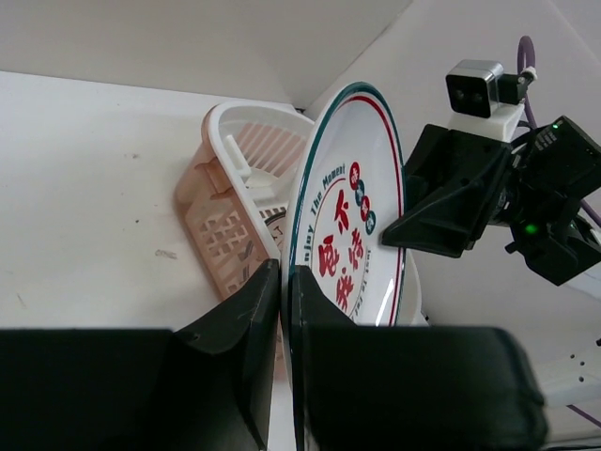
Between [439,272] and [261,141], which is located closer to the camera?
[261,141]

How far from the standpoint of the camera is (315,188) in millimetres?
189

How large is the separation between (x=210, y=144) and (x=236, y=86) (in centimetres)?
40.7

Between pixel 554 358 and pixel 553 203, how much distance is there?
0.658 metres

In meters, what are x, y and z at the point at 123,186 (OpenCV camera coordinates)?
(-0.252, -0.060, 0.522)

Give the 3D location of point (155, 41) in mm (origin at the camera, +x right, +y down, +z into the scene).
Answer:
(-228, -294, 574)

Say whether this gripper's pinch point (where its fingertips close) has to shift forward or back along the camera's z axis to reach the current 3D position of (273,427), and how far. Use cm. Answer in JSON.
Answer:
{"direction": "back", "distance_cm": 4.2}

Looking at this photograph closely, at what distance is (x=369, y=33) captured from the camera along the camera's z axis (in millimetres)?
877

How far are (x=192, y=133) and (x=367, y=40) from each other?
516 millimetres

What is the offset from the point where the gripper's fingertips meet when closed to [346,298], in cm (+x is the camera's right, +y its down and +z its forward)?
(3.5, 2.8, 8.9)

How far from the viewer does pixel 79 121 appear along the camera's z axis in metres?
0.526

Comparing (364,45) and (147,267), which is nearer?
(147,267)

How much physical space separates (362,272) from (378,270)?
0.024 metres

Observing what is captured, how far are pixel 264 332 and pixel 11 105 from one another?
56.1 cm

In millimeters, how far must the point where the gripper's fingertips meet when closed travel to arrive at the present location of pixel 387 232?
150

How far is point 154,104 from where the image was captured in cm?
64.8

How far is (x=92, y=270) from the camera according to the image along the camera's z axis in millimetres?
435

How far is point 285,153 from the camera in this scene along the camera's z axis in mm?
674

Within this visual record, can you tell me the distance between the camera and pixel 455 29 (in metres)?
0.804

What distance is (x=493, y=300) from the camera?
86.6 cm

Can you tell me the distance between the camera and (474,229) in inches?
12.29

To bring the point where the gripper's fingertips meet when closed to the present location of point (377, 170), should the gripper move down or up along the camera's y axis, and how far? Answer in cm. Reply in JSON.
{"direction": "up", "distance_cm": 5.7}

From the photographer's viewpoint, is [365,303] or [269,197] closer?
[365,303]

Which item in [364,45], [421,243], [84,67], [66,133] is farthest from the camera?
[364,45]

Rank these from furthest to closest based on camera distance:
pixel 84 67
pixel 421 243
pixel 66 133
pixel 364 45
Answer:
pixel 364 45, pixel 84 67, pixel 66 133, pixel 421 243

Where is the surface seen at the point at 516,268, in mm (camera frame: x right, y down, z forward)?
(487, 89, 823)

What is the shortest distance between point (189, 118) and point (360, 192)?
0.542m
